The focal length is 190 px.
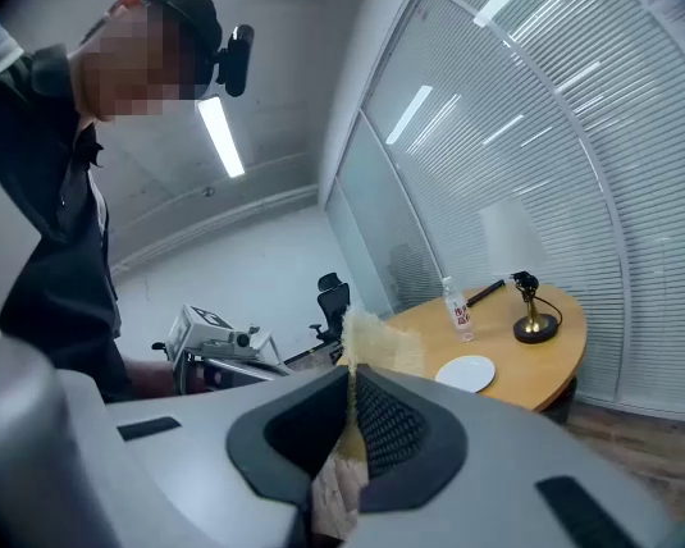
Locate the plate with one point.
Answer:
[465, 374]

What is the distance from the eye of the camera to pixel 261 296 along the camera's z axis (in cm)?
322.3

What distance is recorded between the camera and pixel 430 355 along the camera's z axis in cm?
58.9

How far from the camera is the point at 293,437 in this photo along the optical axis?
0.062m

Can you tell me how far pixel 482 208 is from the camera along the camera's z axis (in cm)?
83.0

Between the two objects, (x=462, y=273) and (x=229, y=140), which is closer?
(x=462, y=273)

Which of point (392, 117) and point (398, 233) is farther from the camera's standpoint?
point (398, 233)

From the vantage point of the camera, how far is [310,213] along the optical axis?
352.2cm

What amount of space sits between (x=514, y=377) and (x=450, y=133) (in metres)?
1.114

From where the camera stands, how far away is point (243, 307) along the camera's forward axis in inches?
123.90

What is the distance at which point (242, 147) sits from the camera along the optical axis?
244.9 cm

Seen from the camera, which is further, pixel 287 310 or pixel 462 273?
pixel 287 310

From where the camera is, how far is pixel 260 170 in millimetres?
2829

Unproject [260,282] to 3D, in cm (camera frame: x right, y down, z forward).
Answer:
(-142.6, 14.6, 325.2)

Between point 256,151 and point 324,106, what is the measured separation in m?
1.428

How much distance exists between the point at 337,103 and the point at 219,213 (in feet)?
8.578

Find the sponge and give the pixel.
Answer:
(377, 343)

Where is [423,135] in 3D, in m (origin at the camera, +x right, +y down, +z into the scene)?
(0.478, -0.847, 0.961)

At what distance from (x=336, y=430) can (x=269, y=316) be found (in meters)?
3.402
